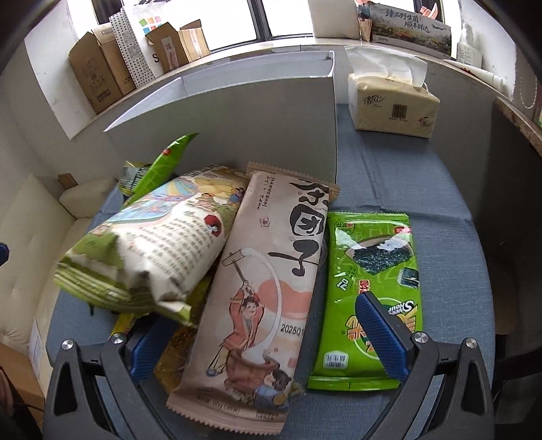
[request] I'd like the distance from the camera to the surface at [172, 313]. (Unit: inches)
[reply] 2.7 inches
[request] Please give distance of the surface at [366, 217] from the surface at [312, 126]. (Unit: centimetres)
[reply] 8.9 centimetres
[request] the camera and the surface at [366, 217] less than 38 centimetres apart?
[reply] Yes
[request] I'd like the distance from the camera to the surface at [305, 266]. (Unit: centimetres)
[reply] 11.6 centimetres
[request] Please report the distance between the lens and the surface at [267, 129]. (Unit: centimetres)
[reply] 15.9 centimetres
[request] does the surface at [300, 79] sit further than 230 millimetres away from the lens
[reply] No
